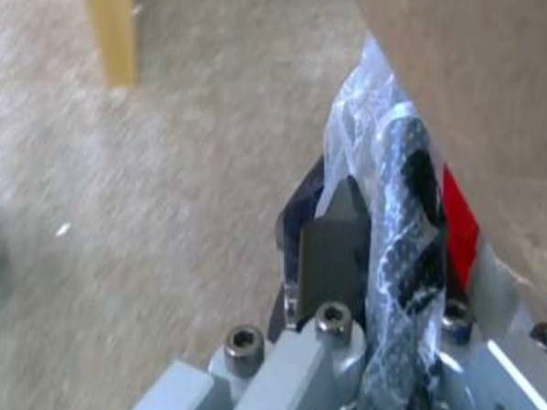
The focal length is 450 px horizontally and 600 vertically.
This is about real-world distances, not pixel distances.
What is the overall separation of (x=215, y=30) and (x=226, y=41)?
14 mm

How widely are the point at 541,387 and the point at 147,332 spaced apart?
13.89 inches

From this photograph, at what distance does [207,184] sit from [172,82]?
0.086 meters

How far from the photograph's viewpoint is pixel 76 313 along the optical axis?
0.385 metres

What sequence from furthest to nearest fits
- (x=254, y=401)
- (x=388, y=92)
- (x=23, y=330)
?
(x=23, y=330) → (x=388, y=92) → (x=254, y=401)

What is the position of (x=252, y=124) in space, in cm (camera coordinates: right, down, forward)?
(-1.9, -6.0, 44.9)

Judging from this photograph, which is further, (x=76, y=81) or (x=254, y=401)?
(x=76, y=81)

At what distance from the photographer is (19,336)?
37.5cm

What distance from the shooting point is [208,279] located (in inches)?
15.96

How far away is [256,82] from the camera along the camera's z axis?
461 millimetres

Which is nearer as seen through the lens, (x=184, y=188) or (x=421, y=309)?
(x=421, y=309)

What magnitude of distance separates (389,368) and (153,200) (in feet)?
1.134

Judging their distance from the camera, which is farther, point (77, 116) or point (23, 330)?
point (77, 116)

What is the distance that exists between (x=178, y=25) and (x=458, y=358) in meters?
0.425

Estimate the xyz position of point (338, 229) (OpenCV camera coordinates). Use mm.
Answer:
(18, 5, 122)

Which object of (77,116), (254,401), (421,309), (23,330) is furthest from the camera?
(77,116)

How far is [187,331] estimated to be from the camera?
39.2 centimetres

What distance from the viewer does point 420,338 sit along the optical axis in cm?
10.2

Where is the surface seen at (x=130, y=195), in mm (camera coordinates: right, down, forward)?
(-126, -6, 415)

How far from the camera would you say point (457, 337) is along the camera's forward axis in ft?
0.332

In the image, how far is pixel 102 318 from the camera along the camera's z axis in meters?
0.386

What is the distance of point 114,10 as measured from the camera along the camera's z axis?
1.190 feet

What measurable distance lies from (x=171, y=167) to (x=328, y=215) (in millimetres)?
317
